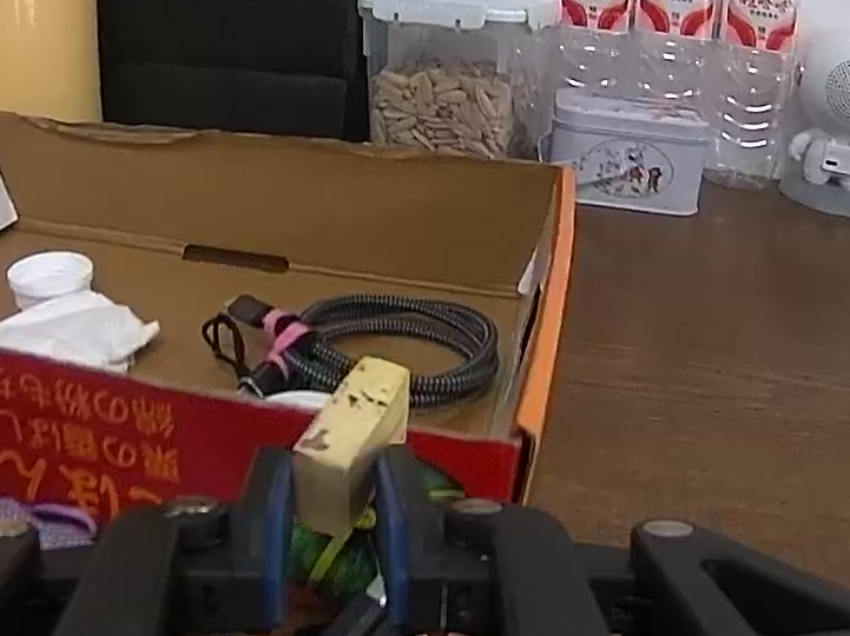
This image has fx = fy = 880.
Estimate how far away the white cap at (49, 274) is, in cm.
42.0
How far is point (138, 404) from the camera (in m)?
0.217
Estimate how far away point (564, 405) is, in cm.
33.6
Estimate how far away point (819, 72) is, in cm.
54.9
